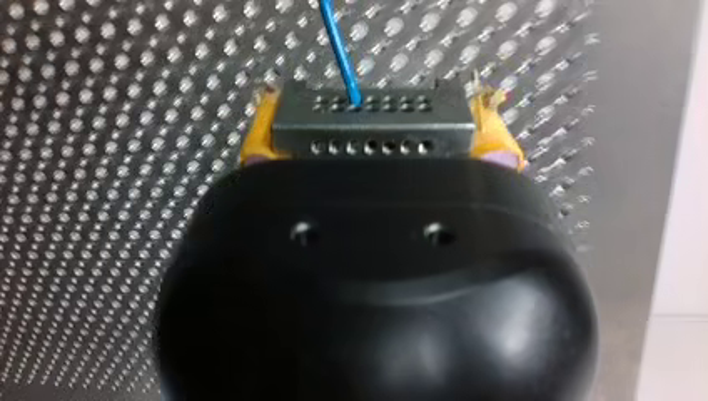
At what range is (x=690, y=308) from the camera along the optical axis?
1187 mm

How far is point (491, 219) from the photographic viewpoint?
0.08 meters

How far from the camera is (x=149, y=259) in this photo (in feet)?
1.43

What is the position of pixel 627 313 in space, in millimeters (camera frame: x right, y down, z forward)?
(196, 77, 359)

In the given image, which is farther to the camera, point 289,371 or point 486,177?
point 486,177

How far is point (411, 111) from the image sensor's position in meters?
0.12

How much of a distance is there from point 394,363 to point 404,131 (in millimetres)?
65

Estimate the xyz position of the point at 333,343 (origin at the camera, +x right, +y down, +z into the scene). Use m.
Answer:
(-0.003, 0.018, 0.066)

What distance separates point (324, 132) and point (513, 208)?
52 mm

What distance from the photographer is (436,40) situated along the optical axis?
282 millimetres

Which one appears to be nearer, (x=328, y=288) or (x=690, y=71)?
(x=328, y=288)

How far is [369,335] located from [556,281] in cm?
2.9

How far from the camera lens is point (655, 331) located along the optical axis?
1.15 m

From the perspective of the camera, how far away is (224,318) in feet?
0.23

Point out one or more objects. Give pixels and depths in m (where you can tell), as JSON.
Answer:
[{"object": "grey connector", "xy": [373, 139], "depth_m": 0.119}, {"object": "blue cable", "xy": [339, 50]}]

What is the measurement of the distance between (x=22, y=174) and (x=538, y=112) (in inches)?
15.61

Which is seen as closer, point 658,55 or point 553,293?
point 553,293

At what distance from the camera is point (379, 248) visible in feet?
0.24
